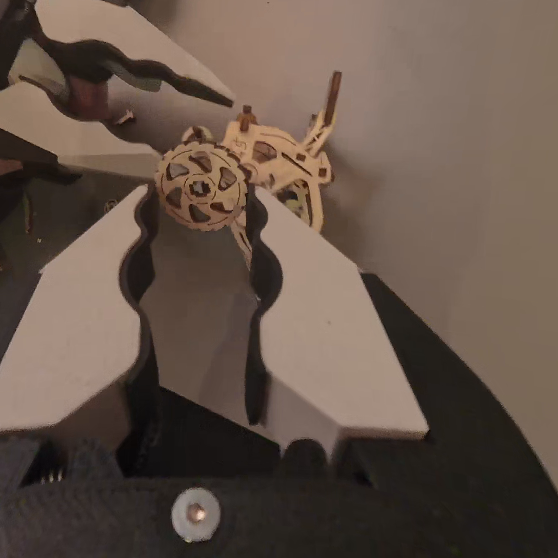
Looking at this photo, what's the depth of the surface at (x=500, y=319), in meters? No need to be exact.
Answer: 0.19 m.
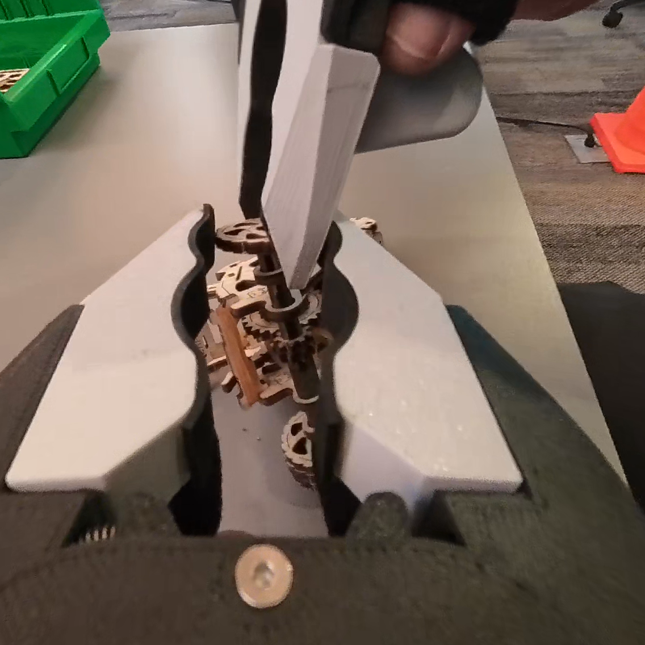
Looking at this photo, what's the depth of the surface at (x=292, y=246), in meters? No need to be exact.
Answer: 0.12 m.
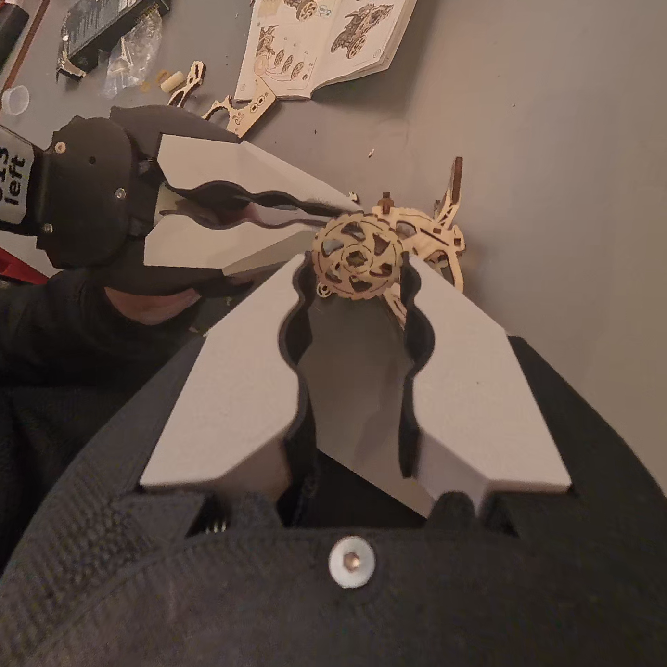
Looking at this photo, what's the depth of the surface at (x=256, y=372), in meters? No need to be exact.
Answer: 0.09 m.
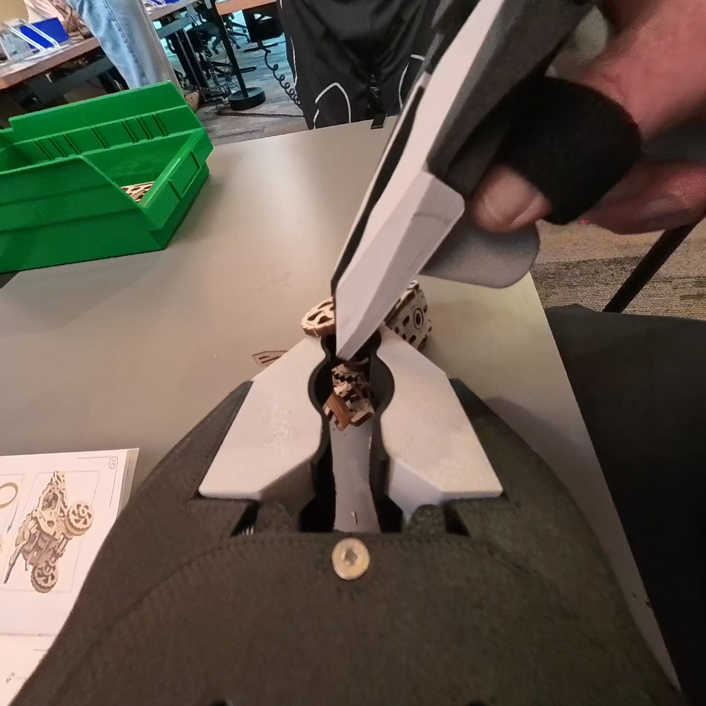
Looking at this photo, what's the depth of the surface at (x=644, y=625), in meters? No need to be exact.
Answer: 0.12 m.
